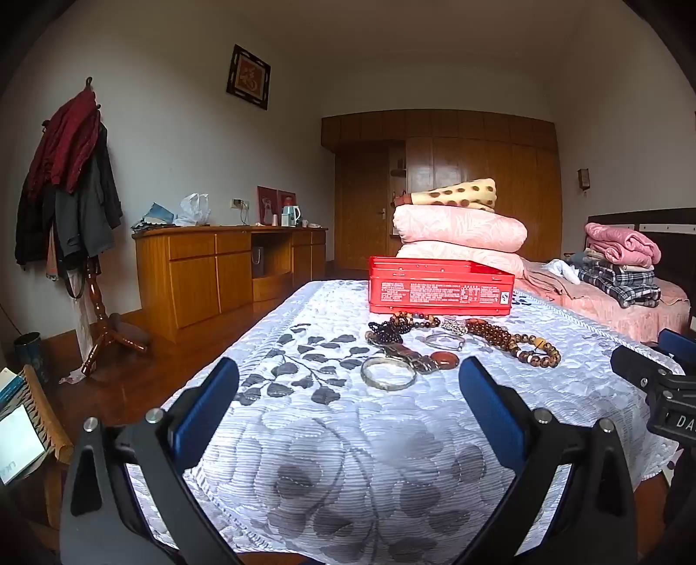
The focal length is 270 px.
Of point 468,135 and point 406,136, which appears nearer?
point 468,135

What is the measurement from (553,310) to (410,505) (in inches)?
18.95

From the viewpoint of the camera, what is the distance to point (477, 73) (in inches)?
110.71

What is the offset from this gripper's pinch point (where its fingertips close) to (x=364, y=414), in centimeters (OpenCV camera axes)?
(1.0, 5.3, 3.7)

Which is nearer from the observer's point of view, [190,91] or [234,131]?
[190,91]

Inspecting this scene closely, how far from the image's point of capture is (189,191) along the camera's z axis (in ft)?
5.955

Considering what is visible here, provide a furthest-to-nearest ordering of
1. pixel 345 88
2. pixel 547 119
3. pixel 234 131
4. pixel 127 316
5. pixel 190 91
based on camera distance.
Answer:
pixel 345 88 > pixel 547 119 > pixel 234 131 > pixel 190 91 > pixel 127 316

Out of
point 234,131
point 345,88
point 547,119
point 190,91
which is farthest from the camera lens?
point 345,88

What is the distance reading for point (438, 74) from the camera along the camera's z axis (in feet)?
9.943

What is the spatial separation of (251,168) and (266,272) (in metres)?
1.132

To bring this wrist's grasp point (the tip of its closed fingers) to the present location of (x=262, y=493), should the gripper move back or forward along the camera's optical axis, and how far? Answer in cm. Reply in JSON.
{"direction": "back", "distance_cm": 2.4}

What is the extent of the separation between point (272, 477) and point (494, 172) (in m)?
4.018

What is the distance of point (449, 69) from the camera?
294.9 centimetres

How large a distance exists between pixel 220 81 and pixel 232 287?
2033mm

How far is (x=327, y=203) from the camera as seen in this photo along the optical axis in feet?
14.197

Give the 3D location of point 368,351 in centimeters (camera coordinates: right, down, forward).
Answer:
(1.9, 6.9, 27.7)

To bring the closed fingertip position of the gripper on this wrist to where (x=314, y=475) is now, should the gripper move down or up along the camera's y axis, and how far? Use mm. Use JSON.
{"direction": "down", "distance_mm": 71}

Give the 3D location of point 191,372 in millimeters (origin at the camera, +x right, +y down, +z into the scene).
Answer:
(-774, 422, 1088)

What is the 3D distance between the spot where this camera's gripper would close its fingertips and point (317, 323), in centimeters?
23.7

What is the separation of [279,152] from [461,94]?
2.825m

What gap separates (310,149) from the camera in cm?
362.0

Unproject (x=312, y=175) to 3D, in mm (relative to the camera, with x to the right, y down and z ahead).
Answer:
(-564, -1660, 3788)

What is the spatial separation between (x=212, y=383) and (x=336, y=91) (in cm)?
485.5

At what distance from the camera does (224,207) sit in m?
2.234

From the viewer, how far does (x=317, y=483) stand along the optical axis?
11.7 cm

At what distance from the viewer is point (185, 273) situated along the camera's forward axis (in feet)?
4.662

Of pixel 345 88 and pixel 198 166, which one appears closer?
pixel 198 166
